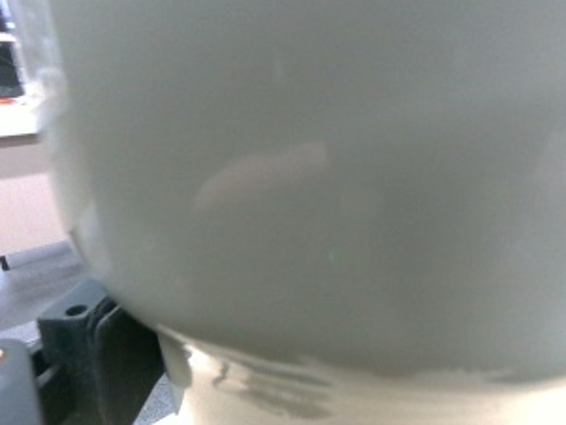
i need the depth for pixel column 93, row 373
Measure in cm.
7.1

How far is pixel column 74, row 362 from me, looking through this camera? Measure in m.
0.072

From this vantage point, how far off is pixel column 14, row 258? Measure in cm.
200.8

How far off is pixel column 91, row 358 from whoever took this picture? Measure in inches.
2.8

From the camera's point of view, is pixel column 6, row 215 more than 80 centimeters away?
Yes.

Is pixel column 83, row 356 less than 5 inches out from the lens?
Yes.

